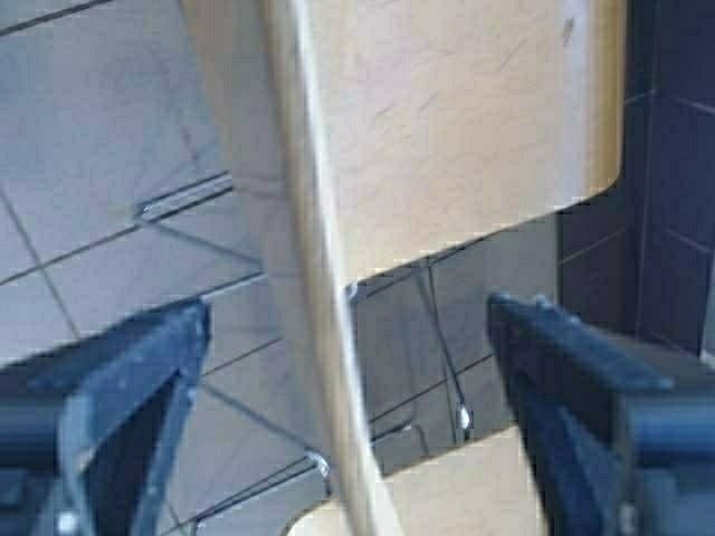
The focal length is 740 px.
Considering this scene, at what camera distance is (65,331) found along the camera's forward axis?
100.7cm

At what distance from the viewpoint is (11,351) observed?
3.229 ft

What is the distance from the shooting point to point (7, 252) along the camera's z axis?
3.027ft

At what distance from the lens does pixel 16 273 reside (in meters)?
0.940

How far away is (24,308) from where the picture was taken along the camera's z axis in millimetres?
966

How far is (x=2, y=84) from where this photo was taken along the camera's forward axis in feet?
2.736

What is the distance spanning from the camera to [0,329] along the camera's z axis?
964 mm

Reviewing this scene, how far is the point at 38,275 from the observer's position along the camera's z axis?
957mm
